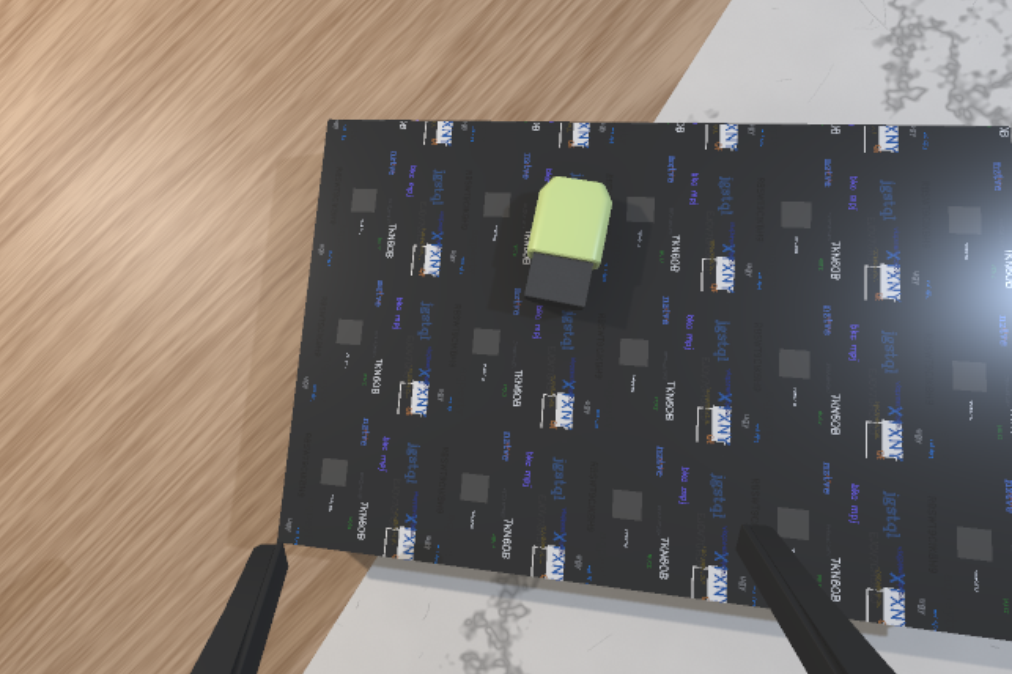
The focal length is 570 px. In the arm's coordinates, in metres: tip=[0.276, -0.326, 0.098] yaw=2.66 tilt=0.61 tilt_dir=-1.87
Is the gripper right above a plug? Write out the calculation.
Plug: pixel (567, 241)
Spot straight below the gripper: (518, 492)
Gap right in the image ~ 0.022 m
Gap up in the image ~ 0.086 m
Image right, in the arm's axes = (cos(yaw), sin(yaw)) = (cos(2.66), sin(2.66)) = (-0.886, 0.463)
Image up, in the arm's axes = (-sin(yaw), cos(yaw)) = (-0.463, -0.886)
Move = gap right * image right + gap up * image up = 0.022 * (-0.886, 0.463) + 0.086 * (-0.463, -0.886) = (-0.059, -0.066) m
Target = tip + move = (0.276, -0.326) + (-0.059, -0.066) = (0.217, -0.392) m
Length of the move = sqrt((-0.059)**2 + (-0.066)**2) = 0.089 m
Lined up (within 0.02 m)? 0.089 >= 0.02, so no
